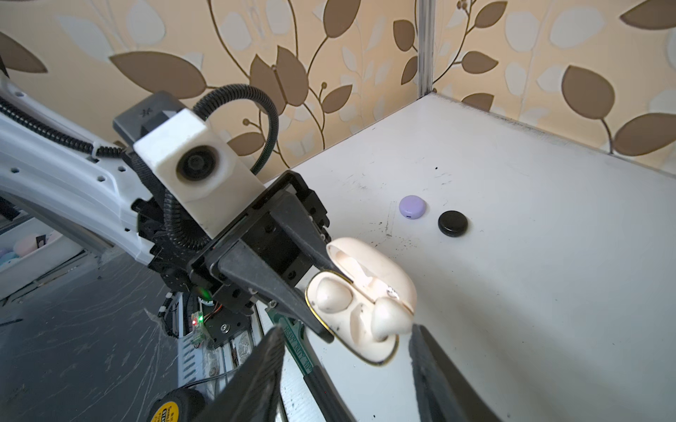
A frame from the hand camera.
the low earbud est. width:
0.018 m.
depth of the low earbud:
0.119 m.
